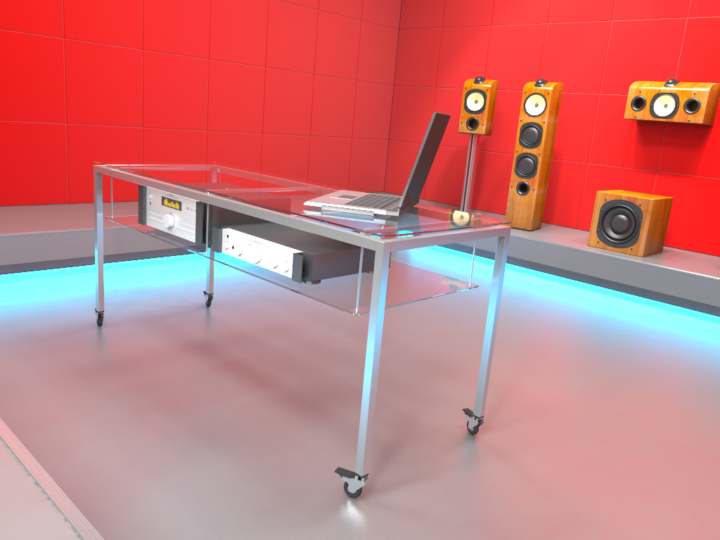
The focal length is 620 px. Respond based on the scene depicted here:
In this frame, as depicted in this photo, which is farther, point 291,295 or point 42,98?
point 42,98

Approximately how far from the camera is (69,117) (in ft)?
12.7

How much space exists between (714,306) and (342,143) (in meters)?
3.23

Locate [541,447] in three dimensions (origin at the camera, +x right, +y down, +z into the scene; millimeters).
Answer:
(565, 552, 1937)

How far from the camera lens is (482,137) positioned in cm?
525

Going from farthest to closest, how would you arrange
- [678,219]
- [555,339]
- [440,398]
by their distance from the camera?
[678,219] → [555,339] → [440,398]

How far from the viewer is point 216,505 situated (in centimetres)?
152

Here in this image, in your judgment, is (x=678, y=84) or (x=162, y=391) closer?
(x=162, y=391)

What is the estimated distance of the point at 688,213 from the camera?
4.21 m

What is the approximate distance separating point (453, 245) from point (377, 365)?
3.46m

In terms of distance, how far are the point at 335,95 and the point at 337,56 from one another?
0.32m

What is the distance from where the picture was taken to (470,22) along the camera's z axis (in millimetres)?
5211

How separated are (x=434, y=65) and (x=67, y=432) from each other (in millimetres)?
4608

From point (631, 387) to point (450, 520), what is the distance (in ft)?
4.16

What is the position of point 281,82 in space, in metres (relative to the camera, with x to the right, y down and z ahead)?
(-0.62, -1.48, 4.94)

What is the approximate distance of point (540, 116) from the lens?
14.1 ft

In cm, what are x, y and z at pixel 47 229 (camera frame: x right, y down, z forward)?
(-161, -21, 320)

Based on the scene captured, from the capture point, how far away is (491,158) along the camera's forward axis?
5.22 meters

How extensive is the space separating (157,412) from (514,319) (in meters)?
1.92

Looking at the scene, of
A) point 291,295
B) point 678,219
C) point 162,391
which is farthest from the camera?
point 678,219

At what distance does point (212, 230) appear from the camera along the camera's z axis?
6.44 ft

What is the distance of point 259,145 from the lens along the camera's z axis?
4.93m

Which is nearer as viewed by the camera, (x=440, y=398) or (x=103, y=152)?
(x=440, y=398)
